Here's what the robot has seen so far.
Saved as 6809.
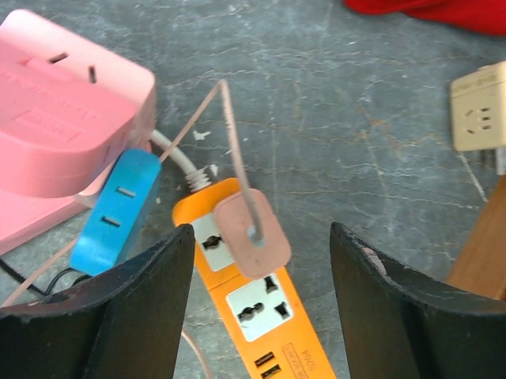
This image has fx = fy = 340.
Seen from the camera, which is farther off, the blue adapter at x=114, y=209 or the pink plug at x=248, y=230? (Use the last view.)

Comparing the pink plug at x=248, y=230 and the blue adapter at x=114, y=209, the more distant object is the pink plug.

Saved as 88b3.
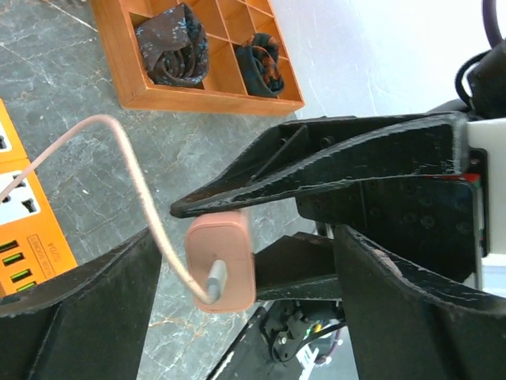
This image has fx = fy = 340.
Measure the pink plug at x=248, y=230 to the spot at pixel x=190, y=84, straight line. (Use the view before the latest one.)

The spot at pixel x=190, y=84 lies at a distance from the pink plug at x=248, y=230 of about 120 mm.

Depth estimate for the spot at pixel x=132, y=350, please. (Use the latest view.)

The spot at pixel x=132, y=350 is at a depth of 114 mm.

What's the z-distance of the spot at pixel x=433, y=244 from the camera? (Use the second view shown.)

The depth of the spot at pixel x=433, y=244 is 151 mm.

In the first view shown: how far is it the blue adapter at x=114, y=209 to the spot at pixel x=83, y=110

The vector from the blue adapter at x=114, y=209 to the spot at pixel x=83, y=110 has a length of 42 mm.

